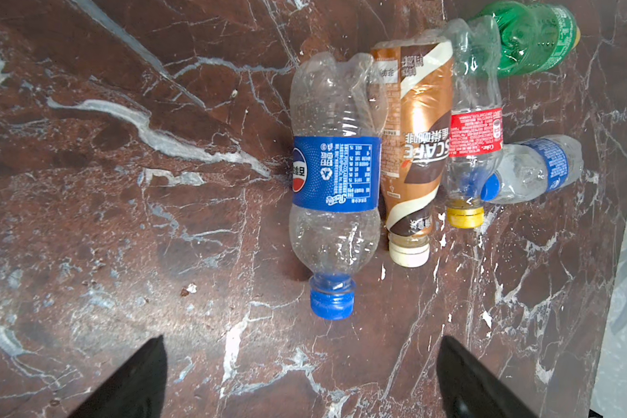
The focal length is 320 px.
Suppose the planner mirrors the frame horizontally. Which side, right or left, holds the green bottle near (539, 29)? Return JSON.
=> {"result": "left"}
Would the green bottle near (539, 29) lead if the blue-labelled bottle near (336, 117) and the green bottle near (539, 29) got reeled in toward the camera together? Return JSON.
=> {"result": "no"}
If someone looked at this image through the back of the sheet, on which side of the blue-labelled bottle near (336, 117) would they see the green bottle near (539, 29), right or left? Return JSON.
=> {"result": "left"}
